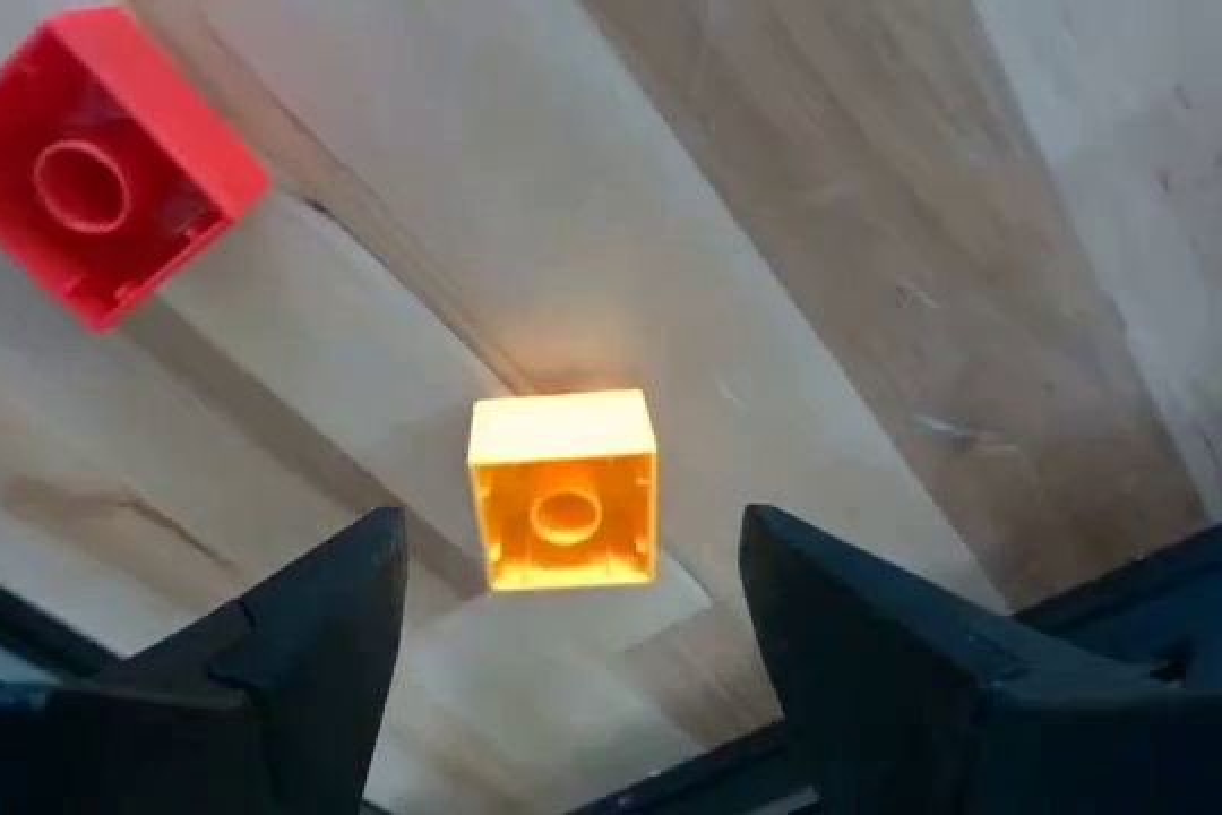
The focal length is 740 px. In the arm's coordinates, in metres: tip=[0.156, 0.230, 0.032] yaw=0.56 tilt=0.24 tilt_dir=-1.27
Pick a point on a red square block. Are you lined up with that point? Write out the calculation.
Red square block: at (91, 166)
Where the gripper would land: (581, 447)
Error right in the picture ≈ -0.076 m
Error up in the picture ≈ 0.046 m
Picture right, in the arm's axes = (cos(yaw), sin(yaw)) = (cos(0.56), sin(0.56)) = (0.847, 0.531)
Picture up, in the arm's axes = (-sin(yaw), cos(yaw)) = (-0.531, 0.847)
Move = error right × picture right + error up × picture up = -0.076 × (0.847, 0.531) + 0.046 × (-0.531, 0.847) = (-0.089, -0.001) m
Goal = tip + move = (0.156, 0.230) + (-0.089, -0.001) = (0.067, 0.229) m
Distance to move = √((-0.089)² + (-0.001)²) = 0.089 m
Lined up (within 0.02 m)? 0.089 ≥ 0.02, so no
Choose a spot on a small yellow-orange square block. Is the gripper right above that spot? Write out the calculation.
Small yellow-orange square block: at (562, 519)
Where the gripper would land: (581, 447)
Error right in the picture ≈ -0.003 m
Error up in the picture ≈ -0.016 m
Picture right, in the arm's axes = (cos(yaw), sin(yaw)) = (cos(0.56), sin(0.56)) = (0.847, 0.531)
Picture up, in the arm's axes = (-sin(yaw), cos(yaw)) = (-0.531, 0.847)
Move = error right × picture right + error up × picture up = -0.003 × (0.847, 0.531) + (-0.016) × (-0.531, 0.847) = (0.006, -0.015) m
Goal = tip + move = (0.156, 0.230) + (0.006, -0.015) = (0.162, 0.215) m
Distance to move = √(0.006² + (-0.015)²) = 0.016 m
Lined up (within 0.02 m)? 0.016 < 0.02, so yes
